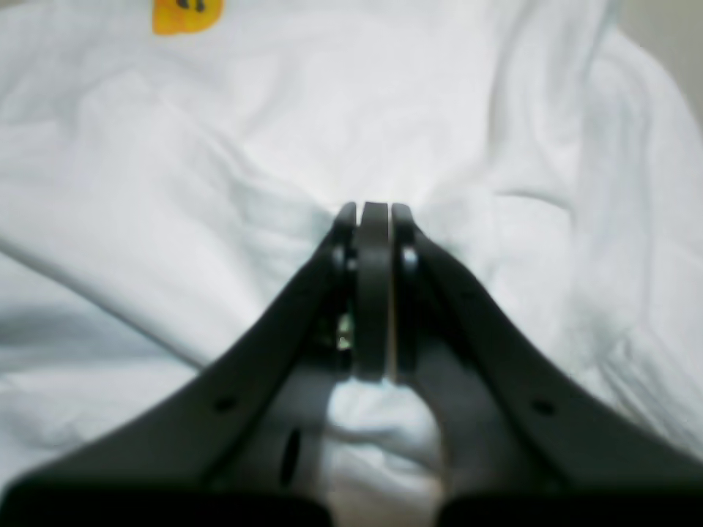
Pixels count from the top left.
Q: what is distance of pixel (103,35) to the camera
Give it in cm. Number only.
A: 21.6
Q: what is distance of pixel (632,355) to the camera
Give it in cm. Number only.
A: 11.9
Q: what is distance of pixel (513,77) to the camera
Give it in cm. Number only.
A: 16.5
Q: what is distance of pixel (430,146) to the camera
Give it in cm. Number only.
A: 16.0
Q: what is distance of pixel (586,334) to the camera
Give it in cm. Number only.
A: 12.3
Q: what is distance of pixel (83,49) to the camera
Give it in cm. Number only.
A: 21.3
